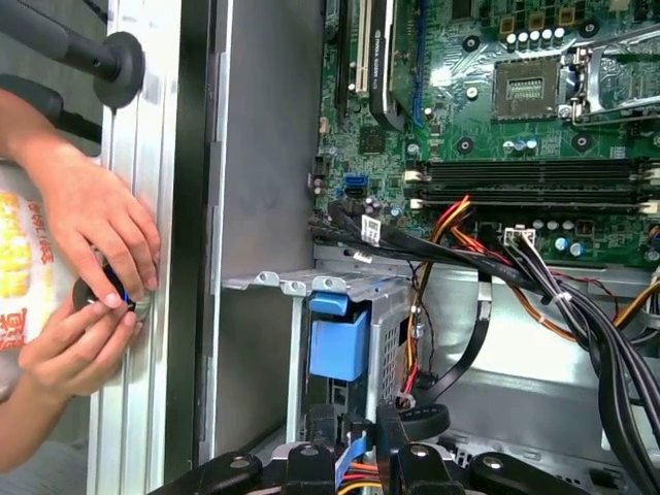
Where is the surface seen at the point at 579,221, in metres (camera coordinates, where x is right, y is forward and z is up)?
(0.164, 0.266, 0.020)

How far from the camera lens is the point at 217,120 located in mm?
203

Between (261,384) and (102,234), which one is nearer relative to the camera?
(261,384)

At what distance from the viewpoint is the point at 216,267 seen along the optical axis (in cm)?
20.5

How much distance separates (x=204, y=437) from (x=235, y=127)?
17.0cm

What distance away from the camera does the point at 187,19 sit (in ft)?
0.657

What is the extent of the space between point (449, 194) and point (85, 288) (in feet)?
1.184

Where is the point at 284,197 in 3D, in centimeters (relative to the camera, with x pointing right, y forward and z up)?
(-3.2, 30.1, 4.0)

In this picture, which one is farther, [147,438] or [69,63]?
[147,438]

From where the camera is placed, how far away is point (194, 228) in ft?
0.663

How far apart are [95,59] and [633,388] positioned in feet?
1.699

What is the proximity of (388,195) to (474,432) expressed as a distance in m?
0.197

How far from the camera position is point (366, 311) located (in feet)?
0.664

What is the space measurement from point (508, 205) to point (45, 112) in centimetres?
69.9

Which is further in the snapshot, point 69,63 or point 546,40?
point 69,63

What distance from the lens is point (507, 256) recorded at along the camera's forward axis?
24.3cm

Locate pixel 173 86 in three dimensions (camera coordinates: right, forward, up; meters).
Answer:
(-0.163, 0.430, 0.175)

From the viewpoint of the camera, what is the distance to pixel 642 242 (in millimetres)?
258

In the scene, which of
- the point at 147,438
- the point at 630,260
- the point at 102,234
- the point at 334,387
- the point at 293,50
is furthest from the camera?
the point at 147,438

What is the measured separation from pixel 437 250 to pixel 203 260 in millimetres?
131

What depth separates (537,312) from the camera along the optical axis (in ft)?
0.920

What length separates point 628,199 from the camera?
0.251 m

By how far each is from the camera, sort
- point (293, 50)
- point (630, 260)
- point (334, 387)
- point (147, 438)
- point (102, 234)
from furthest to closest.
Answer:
point (147, 438)
point (102, 234)
point (293, 50)
point (630, 260)
point (334, 387)
